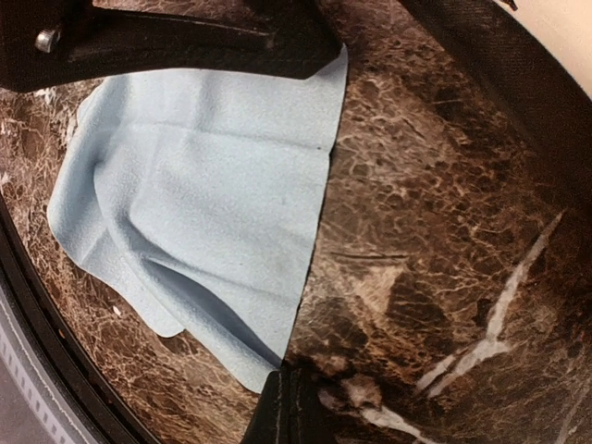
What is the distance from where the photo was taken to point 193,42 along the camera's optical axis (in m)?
0.064

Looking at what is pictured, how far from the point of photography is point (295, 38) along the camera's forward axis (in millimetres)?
68

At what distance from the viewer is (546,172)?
0.070 metres

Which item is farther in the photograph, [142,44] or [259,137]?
[259,137]

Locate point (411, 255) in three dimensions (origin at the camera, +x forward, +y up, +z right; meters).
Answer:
(0.085, -0.009, 0.035)

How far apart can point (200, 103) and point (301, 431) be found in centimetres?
10.1

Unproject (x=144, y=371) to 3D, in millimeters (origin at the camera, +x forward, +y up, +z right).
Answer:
(118, -64, -62)

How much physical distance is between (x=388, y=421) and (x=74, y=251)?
14.1 centimetres

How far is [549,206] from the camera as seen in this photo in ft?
0.231

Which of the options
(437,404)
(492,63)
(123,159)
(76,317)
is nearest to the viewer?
(492,63)

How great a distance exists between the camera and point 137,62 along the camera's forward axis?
0.209 feet

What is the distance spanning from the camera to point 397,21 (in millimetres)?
82

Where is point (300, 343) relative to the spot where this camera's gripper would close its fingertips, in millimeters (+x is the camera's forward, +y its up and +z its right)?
(2, 14, 4)

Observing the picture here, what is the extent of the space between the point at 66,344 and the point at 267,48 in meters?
0.179

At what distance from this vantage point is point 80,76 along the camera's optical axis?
0.201ft

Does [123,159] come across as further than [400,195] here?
Yes

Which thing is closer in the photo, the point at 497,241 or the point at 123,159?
the point at 497,241

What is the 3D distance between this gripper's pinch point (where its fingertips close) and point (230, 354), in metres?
0.021

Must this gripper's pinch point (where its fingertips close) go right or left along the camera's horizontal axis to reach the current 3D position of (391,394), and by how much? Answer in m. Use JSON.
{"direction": "right", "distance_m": 0.033}

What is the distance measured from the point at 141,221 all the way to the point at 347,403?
0.314 ft

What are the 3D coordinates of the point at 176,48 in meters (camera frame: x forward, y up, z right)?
(0.064, 0.041, -0.026)

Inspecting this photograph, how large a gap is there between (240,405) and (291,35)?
0.120 m

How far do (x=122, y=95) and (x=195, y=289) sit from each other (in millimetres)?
83

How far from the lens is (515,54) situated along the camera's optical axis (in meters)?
0.032

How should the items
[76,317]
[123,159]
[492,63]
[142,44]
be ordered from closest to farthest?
[492,63], [142,44], [123,159], [76,317]

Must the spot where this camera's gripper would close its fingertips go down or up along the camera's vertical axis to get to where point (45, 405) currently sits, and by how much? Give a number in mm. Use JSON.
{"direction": "down", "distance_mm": 76}

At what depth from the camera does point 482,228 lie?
0.078 m
